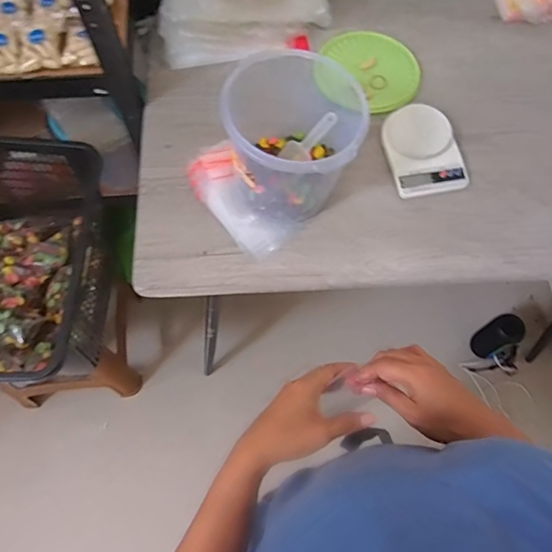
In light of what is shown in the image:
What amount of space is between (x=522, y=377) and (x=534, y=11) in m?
0.984

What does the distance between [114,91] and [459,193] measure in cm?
64.6

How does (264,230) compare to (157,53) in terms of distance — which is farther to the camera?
(157,53)

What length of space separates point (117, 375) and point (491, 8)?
1.296m

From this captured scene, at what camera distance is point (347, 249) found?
2.627 ft

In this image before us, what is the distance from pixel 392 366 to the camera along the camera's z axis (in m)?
0.438

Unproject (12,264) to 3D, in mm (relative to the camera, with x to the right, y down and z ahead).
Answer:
(-518, -21, 935)

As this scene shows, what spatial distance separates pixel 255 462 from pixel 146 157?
63.8cm

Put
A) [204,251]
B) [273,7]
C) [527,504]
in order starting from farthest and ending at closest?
[273,7] > [204,251] > [527,504]

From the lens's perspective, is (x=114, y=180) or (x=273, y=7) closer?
(x=273, y=7)

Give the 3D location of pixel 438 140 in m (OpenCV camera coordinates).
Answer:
(0.295, -0.243, 0.849)

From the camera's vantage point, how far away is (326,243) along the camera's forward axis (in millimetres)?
804

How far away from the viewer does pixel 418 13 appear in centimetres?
107.8

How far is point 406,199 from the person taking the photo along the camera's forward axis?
2.767 feet

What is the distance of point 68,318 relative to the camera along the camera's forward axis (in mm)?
739

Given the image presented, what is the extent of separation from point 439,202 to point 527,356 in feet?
3.303

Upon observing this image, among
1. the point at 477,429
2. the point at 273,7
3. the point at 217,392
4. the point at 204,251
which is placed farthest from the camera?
the point at 217,392

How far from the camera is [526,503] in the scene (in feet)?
0.816

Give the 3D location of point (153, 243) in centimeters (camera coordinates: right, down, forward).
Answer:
(-20.4, -5.4, 78.7)

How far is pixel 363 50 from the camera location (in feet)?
3.177

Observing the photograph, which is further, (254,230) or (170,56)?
(170,56)

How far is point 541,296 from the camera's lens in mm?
1519

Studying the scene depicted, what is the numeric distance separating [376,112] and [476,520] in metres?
0.840
